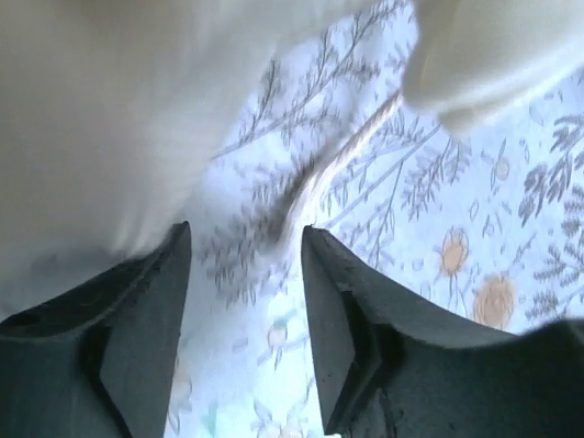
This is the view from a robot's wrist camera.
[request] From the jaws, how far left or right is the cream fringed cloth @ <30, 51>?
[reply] left: 6cm
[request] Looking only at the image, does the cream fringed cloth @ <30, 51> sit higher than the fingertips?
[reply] yes
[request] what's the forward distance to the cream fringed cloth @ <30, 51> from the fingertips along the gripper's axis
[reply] 3cm
